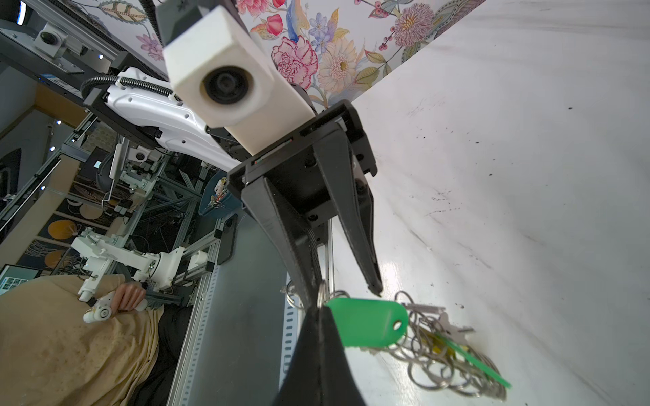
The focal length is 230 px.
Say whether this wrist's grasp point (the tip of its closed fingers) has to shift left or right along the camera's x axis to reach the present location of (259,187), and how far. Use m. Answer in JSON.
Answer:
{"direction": "left", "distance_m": 0.034}

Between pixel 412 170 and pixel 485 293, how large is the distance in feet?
0.67

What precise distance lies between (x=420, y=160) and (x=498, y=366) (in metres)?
0.28

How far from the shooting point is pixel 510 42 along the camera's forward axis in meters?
0.38

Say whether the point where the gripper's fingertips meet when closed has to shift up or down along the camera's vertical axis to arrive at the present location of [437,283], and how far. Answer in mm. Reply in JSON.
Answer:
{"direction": "down", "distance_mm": 64}

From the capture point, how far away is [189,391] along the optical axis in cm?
56.2

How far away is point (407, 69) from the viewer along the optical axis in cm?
52.4

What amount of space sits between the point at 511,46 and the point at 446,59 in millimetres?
107

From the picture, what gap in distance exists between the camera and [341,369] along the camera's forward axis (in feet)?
0.21

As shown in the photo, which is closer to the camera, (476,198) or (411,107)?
(476,198)

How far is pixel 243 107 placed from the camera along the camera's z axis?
11.3 cm

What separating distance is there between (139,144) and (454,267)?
0.49m

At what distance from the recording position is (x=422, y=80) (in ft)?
1.57

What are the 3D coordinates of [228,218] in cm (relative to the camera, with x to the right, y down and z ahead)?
(-32.4, 9.1, 83.3)

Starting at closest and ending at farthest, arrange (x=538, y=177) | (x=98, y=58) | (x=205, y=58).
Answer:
(x=205, y=58), (x=538, y=177), (x=98, y=58)

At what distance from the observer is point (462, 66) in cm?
42.4

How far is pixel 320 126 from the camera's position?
0.498 ft

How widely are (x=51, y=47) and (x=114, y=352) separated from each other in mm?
836

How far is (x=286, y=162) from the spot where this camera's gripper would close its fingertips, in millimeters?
85

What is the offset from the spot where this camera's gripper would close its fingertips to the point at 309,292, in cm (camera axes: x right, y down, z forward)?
(-0.2, -0.4, 1.9)

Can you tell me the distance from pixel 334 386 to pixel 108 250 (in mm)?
1030

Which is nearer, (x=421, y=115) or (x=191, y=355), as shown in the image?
(x=421, y=115)

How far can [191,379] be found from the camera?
580 millimetres

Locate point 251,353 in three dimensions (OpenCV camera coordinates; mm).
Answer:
(-137, 317, 476)

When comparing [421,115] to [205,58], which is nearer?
[205,58]

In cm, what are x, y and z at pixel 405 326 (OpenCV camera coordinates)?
(4.3, 6.2, 11.1)

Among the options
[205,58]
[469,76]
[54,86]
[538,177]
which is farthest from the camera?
[54,86]
